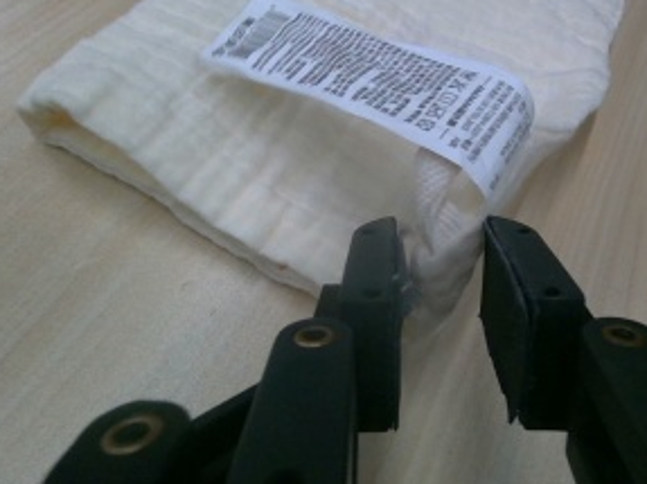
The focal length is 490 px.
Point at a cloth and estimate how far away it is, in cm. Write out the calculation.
Location: (269, 169)
Opposite edges: (34, 135), (571, 135)
Span in pixels = 571 - 34 = 537 px
Actual span ~ 15.0 cm
Depth = focal length * actual span / span in pixels = 490 * 15.0 / 537 = 13.7 cm
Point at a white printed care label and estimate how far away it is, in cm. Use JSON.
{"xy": [442, 97], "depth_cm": 10.6}
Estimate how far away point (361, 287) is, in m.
0.077
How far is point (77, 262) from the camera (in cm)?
11.8
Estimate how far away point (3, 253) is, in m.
0.115
